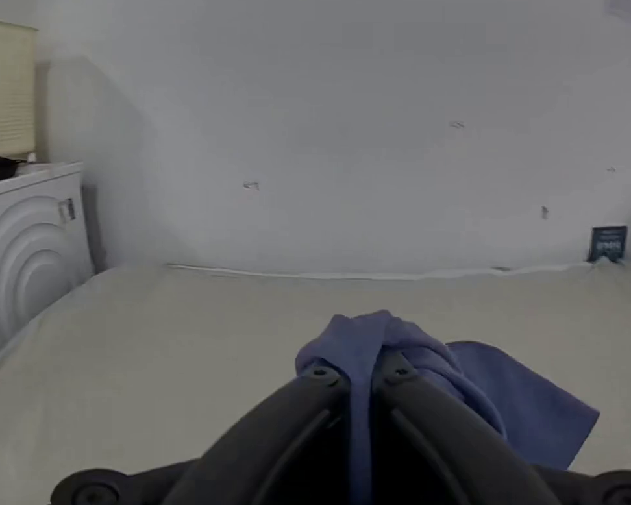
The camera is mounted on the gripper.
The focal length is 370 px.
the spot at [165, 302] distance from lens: 913 millimeters
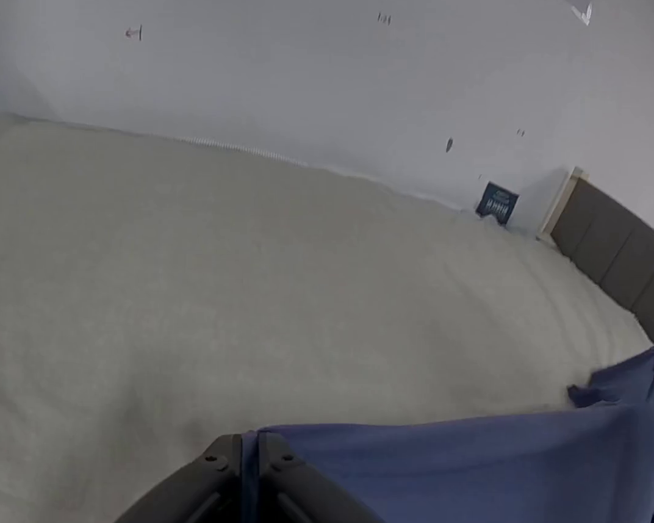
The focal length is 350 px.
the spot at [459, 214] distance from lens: 1034 millimeters
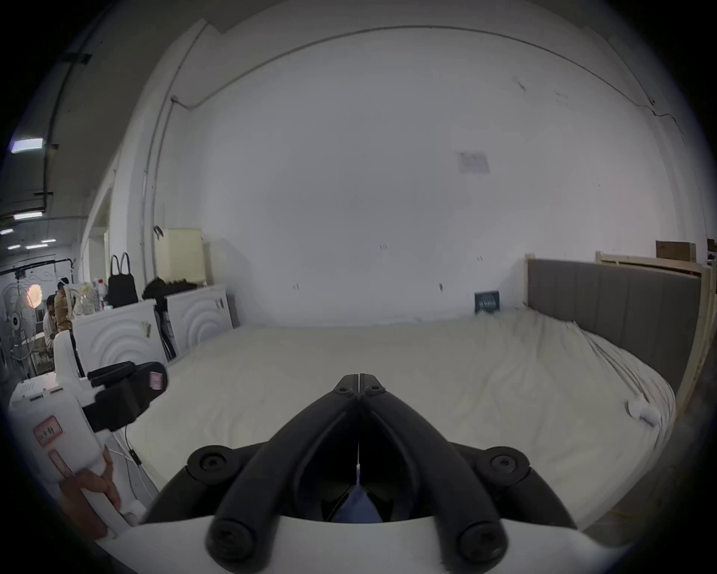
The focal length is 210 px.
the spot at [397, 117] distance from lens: 1151 millimeters
